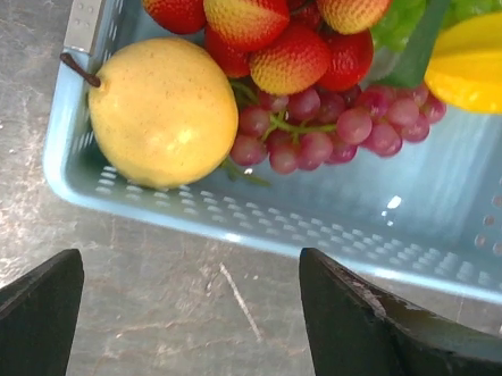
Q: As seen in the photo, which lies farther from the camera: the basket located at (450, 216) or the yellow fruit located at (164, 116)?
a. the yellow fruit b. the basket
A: b
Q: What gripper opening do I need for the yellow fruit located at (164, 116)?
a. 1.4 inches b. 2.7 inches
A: b
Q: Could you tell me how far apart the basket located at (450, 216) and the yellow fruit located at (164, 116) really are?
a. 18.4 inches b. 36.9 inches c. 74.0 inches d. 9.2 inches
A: d
